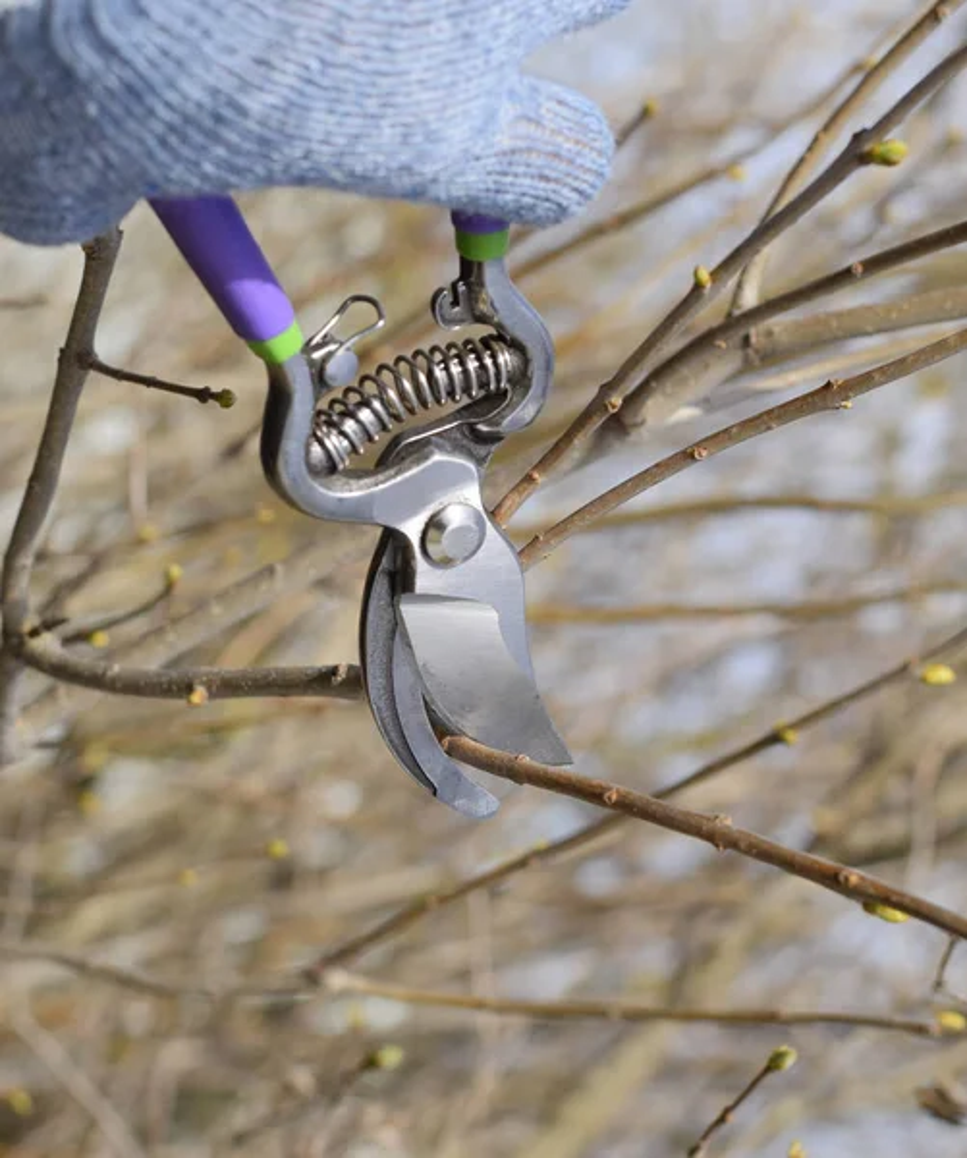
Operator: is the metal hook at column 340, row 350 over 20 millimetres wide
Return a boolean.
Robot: False
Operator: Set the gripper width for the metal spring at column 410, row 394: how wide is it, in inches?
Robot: 0.5
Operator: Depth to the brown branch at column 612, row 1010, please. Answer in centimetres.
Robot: 59.3
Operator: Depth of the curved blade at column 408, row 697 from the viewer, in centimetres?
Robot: 44.3
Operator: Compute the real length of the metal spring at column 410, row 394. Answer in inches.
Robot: 1.8
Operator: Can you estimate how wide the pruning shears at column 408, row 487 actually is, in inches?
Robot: 2.3
